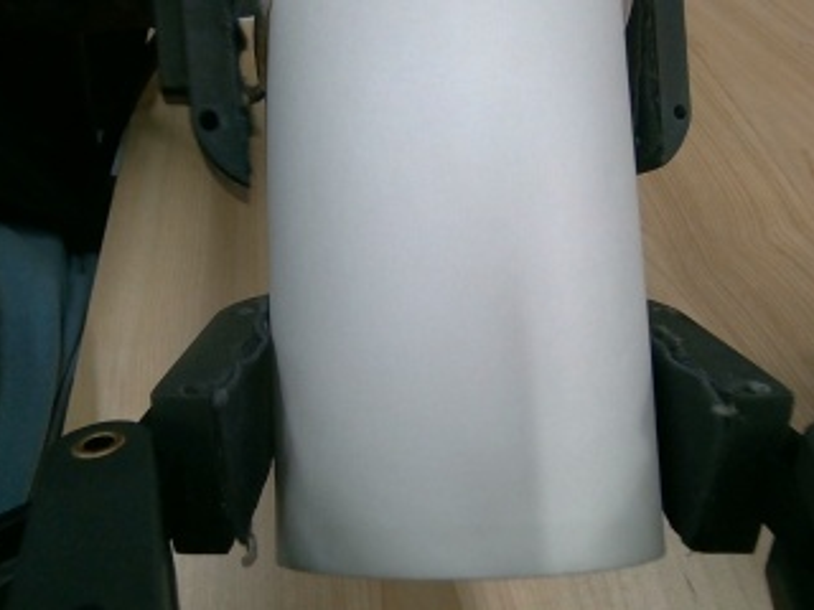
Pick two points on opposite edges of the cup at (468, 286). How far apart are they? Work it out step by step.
Real size ≈ 5.3 cm
Endpoints: (270, 293), (641, 280)
Size in the image = √((641 - 270)² + (293 - 280)²) = 371 px
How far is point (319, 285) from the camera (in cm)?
7.4
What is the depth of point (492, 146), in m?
0.070
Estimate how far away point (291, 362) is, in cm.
7.7
